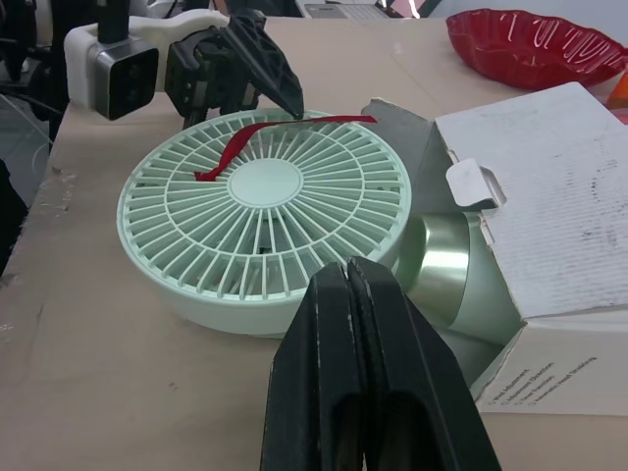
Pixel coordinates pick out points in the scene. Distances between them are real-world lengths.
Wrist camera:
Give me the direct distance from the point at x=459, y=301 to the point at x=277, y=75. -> around 14.0 cm
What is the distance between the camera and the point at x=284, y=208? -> around 16.9 cm
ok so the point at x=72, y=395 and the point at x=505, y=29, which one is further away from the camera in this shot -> the point at x=505, y=29
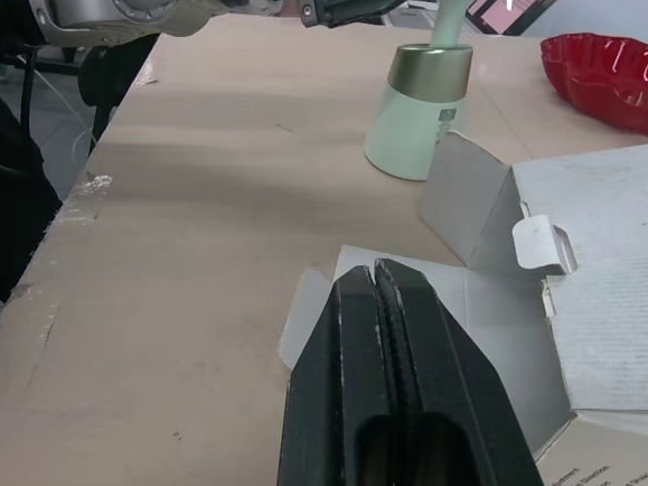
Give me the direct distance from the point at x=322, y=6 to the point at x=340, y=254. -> around 13.3 cm
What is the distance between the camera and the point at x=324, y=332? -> around 7.0 cm
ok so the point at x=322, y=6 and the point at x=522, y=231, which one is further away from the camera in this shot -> the point at x=322, y=6
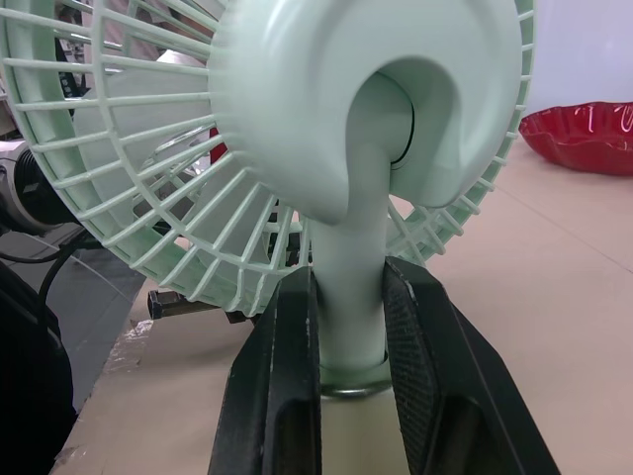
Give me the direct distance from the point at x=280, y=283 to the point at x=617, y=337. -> around 17.8 cm
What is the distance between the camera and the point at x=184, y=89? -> around 9.0 cm
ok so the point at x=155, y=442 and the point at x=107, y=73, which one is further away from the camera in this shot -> the point at x=155, y=442
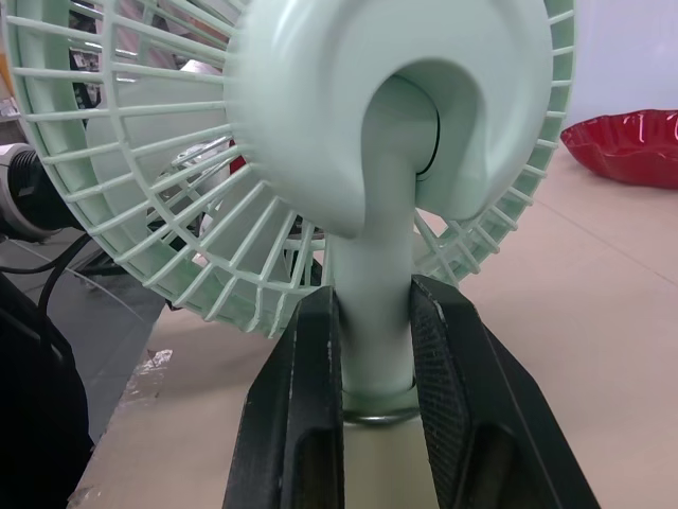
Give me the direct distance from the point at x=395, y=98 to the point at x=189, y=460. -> around 17.5 cm
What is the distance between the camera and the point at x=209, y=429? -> around 19.2 cm
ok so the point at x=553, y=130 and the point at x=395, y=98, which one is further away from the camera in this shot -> the point at x=553, y=130
